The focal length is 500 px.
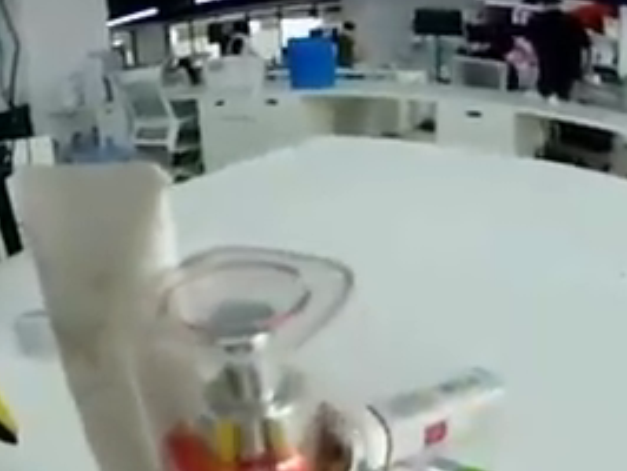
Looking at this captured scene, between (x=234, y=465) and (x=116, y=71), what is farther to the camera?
(x=116, y=71)

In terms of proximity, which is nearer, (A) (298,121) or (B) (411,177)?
(B) (411,177)

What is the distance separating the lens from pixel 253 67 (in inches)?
122.66

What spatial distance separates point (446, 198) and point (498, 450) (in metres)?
0.499

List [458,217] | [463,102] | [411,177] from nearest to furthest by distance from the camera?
[458,217], [411,177], [463,102]

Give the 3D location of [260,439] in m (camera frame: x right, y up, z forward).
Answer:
(-0.009, -0.036, 0.083)

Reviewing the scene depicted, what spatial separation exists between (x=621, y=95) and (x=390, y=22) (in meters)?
3.092

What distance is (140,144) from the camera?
136.57 inches

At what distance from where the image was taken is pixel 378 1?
5414 mm

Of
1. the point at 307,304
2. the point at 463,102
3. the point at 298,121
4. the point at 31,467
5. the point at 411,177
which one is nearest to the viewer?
the point at 307,304

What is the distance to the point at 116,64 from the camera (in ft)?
12.342

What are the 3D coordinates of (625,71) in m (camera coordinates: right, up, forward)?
(3.405, 1.971, 4.459)

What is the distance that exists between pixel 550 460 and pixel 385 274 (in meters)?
0.259

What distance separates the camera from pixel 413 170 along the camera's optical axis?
87.4 cm

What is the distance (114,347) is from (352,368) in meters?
0.243

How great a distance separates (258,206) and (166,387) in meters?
0.619

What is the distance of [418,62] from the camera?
5.216 m

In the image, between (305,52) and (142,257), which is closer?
(142,257)

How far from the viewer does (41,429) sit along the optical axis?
273 millimetres

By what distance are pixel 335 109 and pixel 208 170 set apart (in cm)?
89.3

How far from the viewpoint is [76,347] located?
0.118 meters

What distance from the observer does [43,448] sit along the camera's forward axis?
25.6 centimetres

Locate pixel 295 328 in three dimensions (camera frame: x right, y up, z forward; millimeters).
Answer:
(-3, -15, 80)
